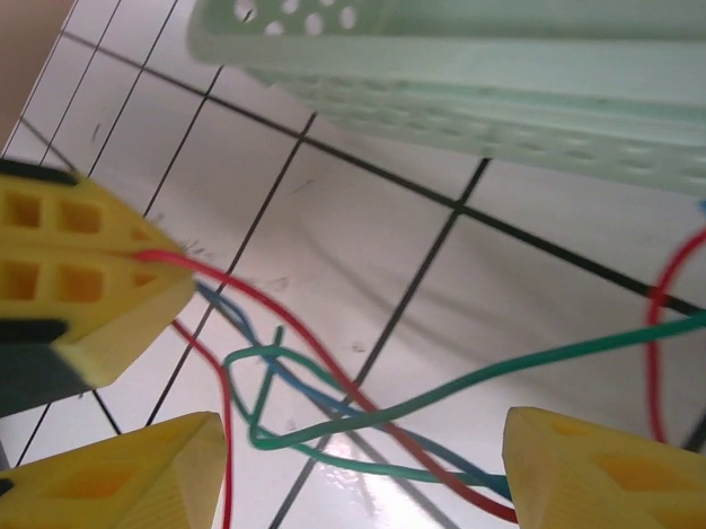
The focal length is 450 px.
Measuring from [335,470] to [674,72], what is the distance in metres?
0.168

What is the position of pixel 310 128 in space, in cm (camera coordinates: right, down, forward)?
(-2.2, -7.1, 23.1)

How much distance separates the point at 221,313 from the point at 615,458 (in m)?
0.200

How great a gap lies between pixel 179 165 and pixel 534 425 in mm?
272

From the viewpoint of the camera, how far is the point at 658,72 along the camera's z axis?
7.2cm

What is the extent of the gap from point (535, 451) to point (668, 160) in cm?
8.6

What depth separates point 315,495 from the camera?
181mm

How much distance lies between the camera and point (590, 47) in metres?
0.079

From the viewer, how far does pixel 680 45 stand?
0.234ft

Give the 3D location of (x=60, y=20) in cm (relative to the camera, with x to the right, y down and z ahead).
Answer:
(-31.6, -26.3, 48.0)

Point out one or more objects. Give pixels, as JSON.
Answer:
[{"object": "green cable", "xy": [467, 384]}]

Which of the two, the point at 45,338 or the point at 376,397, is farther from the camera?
the point at 376,397

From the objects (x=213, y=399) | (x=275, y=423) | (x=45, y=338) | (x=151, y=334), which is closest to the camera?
(x=45, y=338)

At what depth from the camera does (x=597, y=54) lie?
0.257 ft

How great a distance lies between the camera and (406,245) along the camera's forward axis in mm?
185

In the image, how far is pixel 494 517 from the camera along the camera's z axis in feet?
0.471

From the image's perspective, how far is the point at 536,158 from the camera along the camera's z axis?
0.152m
